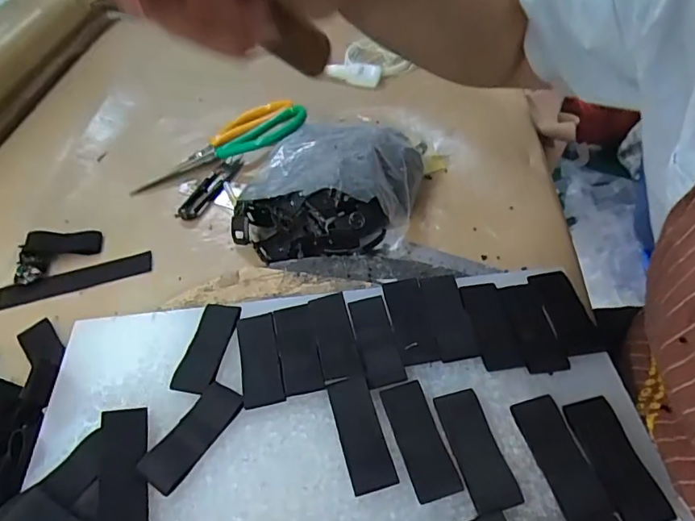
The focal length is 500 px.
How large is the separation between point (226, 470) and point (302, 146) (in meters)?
0.290

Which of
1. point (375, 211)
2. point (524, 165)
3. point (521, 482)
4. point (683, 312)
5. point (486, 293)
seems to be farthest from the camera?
point (524, 165)

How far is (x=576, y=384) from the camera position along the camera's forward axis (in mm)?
300

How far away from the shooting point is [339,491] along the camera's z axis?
0.272 m

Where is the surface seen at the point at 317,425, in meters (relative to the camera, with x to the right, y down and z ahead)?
(-0.018, 0.098, 0.299)

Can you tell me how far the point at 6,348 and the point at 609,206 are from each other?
1.463 m

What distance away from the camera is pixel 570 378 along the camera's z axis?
0.995ft

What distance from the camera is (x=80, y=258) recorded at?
1.517ft

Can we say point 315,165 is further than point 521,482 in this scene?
Yes

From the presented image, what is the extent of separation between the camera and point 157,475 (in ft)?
0.922

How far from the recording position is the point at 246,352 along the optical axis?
1.096 feet

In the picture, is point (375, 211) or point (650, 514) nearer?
point (650, 514)

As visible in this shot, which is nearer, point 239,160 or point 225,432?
point 225,432

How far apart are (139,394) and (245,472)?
0.091 m

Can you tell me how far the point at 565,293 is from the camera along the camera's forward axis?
347 millimetres

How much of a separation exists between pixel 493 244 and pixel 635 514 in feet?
0.752

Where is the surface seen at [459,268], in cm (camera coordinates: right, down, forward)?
(9.2, 0.6, 41.0)

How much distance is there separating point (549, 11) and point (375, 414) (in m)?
0.264

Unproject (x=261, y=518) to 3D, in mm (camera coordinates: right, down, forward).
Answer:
(-46, 137, 266)

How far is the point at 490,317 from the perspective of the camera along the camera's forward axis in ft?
1.117

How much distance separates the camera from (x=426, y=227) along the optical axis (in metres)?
0.451

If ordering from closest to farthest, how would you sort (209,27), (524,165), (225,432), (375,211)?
(209,27)
(225,432)
(375,211)
(524,165)

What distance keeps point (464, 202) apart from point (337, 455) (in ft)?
0.904
